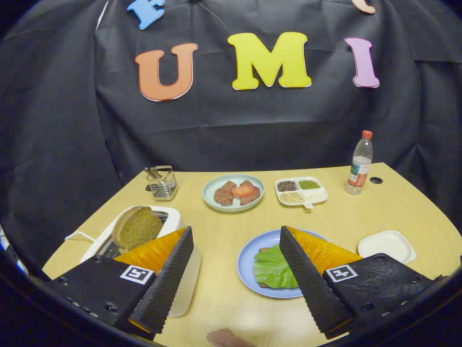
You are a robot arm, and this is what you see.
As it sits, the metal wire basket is 10.3 cm tall.
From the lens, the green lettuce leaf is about 27.2 cm away.
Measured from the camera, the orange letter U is 75.3 cm away.
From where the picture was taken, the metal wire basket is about 54.2 cm away.
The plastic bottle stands 22.7 cm high.
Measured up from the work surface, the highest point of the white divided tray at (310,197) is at 1.6 cm.
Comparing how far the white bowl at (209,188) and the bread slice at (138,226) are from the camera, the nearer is the bread slice.
